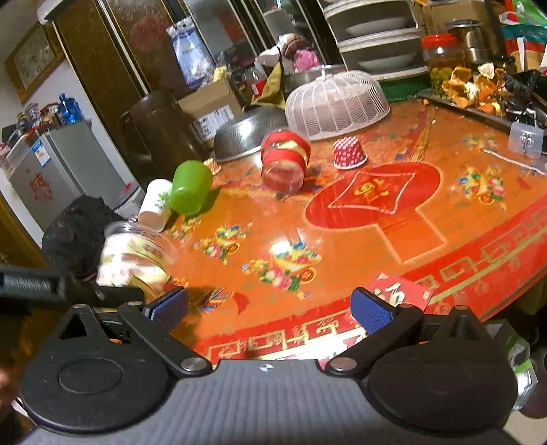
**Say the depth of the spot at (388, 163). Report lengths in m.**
Approx. 0.299 m.

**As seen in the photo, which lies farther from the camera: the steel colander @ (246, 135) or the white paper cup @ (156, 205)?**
The steel colander.

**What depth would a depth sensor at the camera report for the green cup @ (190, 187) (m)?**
Approx. 0.382 m.

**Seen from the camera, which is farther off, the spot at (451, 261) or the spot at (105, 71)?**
The spot at (105, 71).

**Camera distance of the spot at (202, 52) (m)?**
Approx. 0.946 m.

